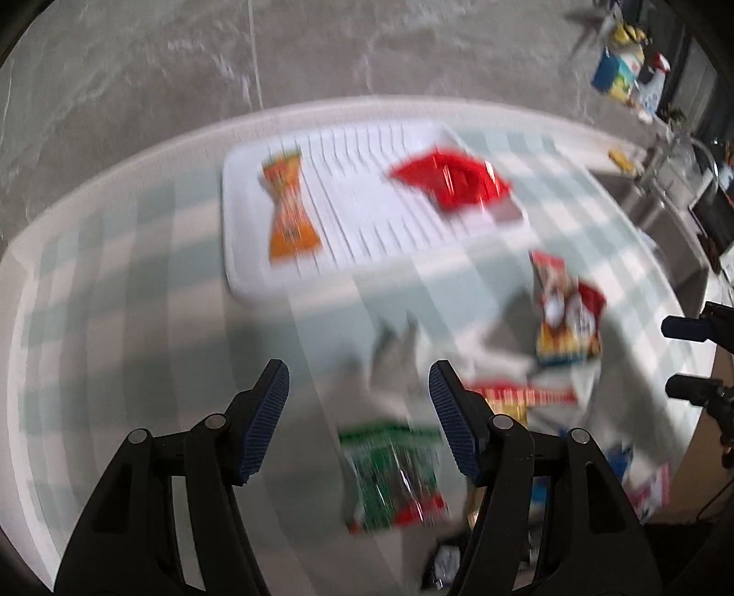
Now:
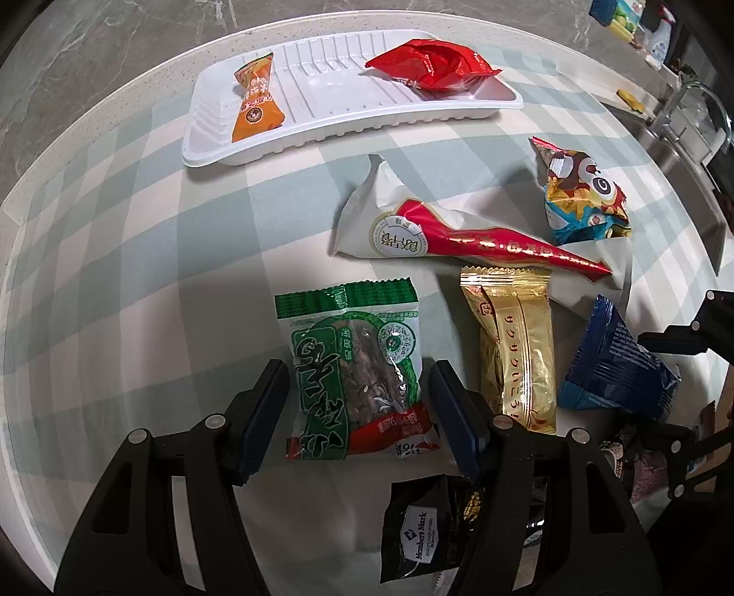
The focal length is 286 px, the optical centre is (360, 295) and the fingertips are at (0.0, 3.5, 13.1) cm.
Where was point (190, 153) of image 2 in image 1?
[237, 279]
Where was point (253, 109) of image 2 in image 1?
[290, 228]
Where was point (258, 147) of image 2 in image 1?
[300, 278]
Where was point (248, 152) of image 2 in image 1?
[290, 281]
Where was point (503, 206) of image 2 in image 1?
[502, 335]
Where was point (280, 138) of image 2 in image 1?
[321, 271]
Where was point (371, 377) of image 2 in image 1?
[408, 482]
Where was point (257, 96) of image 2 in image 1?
[293, 211]
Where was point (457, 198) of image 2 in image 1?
[467, 330]
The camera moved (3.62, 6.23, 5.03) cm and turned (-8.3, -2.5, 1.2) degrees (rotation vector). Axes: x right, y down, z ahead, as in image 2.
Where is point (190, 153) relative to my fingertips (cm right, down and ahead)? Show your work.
Same point in image 1: (237, 279)
Lens distortion: too large to triangulate
Depth ≈ 16.6 cm
Right of the camera ≈ -12.7 cm
Down from the camera ≈ -10.6 cm
From the fingertips = (right, down, depth) − fingertips = (-12.7, -10.6, 16.6) − (0.0, 3.5, 13.1) = (-12.7, -14.1, 3.5) cm
Between the fingers? no
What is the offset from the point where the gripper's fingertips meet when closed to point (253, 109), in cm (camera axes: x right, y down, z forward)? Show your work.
Same point in image 1: (290, 228)
Lens distortion: too large to triangulate
Depth ≈ 19.7 cm
Right of the camera ≈ -9.3 cm
Down from the camera ≈ -16.2 cm
From the fingertips = (right, down, depth) − fingertips = (-9.3, -16.2, 19.7) − (0.0, 3.5, 13.1) = (-9.3, -19.7, 6.6) cm
Between the fingers? no
